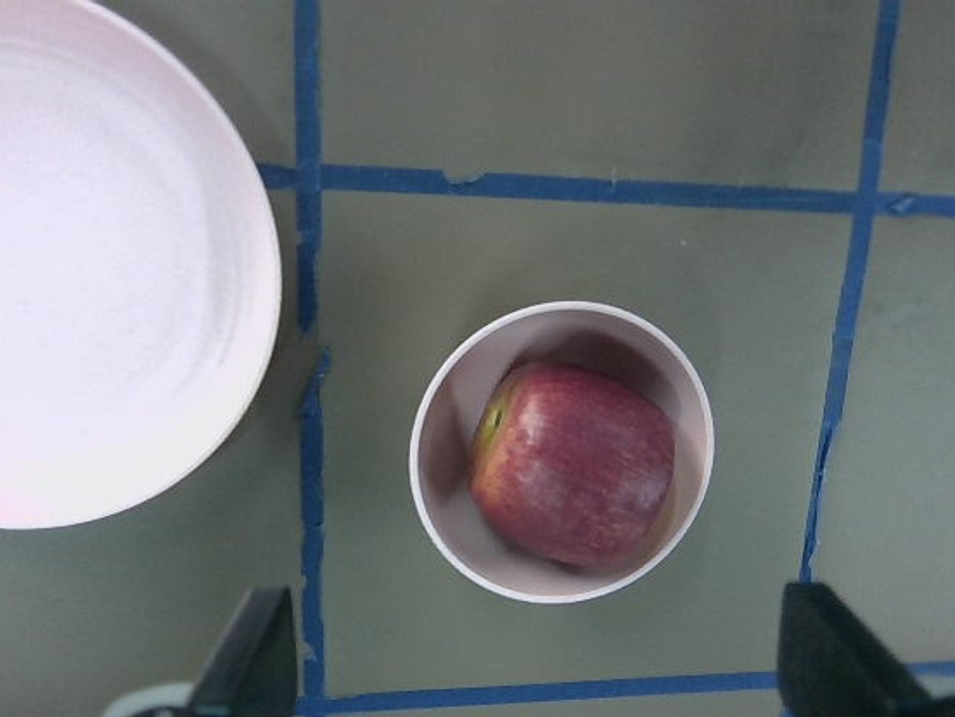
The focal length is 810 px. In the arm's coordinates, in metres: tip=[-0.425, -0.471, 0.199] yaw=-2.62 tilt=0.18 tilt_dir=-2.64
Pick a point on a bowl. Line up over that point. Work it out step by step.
Bowl: pixel (428, 501)
Going straight down, the gripper lands at: (440, 423)
Error right in the picture ≈ -0.007 m
Error up in the picture ≈ -0.026 m
Picture right, in the arm's axes = (cos(yaw), sin(yaw)) = (cos(-2.62), sin(-2.62)) = (-0.867, -0.498)
Picture up, in the arm's axes = (-sin(yaw), cos(yaw)) = (0.498, -0.867)
Move = error right × picture right + error up × picture up = -0.007 × (-0.867, -0.498) + (-0.026) × (0.498, -0.867) = (-0.007, 0.026) m
Target = tip + move = (-0.425, -0.471) + (-0.007, 0.026) = (-0.432, -0.445) m
Length of the move = √((-0.007)² + 0.026²) = 0.027 m
Lined up already (within 0.02 m)? 0.027 ≥ 0.02, so no
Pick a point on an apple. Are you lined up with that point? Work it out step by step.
Apple: pixel (573, 465)
Going straight down, the gripper lands at: (440, 423)
Error right in the picture ≈ 0.043 m
Error up in the picture ≈ -0.009 m
Picture right, in the arm's axes = (cos(yaw), sin(yaw)) = (cos(-2.62), sin(-2.62)) = (-0.867, -0.498)
Picture up, in the arm's axes = (-sin(yaw), cos(yaw)) = (0.498, -0.867)
Move = error right × picture right + error up × picture up = 0.043 × (-0.867, -0.498) + (-0.009) × (0.498, -0.867) = (-0.042, -0.014) m
Target = tip + move = (-0.425, -0.471) + (-0.042, -0.014) = (-0.467, -0.485) m
Length of the move = √((-0.042)² + (-0.014)²) = 0.044 m
Lined up (within 0.02 m)? 0.044 ≥ 0.02, so no
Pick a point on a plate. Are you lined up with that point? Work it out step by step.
Plate: pixel (64, 260)
Going straight down, the gripper lands at: (440, 423)
Error right in the picture ≈ -0.142 m
Error up in the picture ≈ 0.066 m
Picture right, in the arm's axes = (cos(yaw), sin(yaw)) = (cos(-2.62), sin(-2.62)) = (-0.867, -0.498)
Picture up, in the arm's axes = (-sin(yaw), cos(yaw)) = (0.498, -0.867)
Move = error right × picture right + error up × picture up = -0.142 × (-0.867, -0.498) + 0.066 × (0.498, -0.867) = (0.156, 0.013) m
Target = tip + move = (-0.425, -0.471) + (0.156, 0.013) = (-0.269, -0.458) m
Length of the move = √(0.156² + 0.013²) = 0.157 m
Lined up (within 0.02 m)? 0.157 ≥ 0.02, so no
